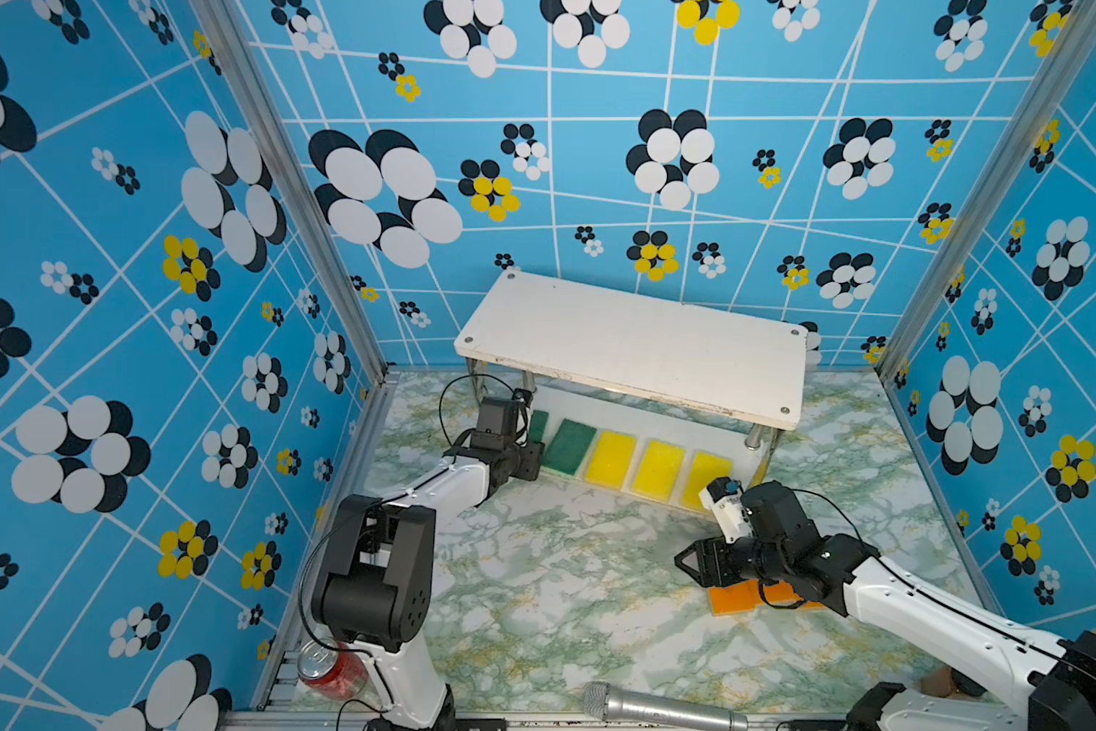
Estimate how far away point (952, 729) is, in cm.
54.6
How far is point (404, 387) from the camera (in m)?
1.20
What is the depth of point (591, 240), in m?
1.03
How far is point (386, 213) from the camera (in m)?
0.97
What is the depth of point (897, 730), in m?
0.62
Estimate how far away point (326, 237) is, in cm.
99.3
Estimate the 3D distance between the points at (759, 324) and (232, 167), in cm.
82.2
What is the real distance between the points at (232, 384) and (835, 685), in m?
1.02
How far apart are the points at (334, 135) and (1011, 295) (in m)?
1.17
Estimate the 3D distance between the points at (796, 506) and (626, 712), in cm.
38.3
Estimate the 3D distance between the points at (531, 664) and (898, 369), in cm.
101.5
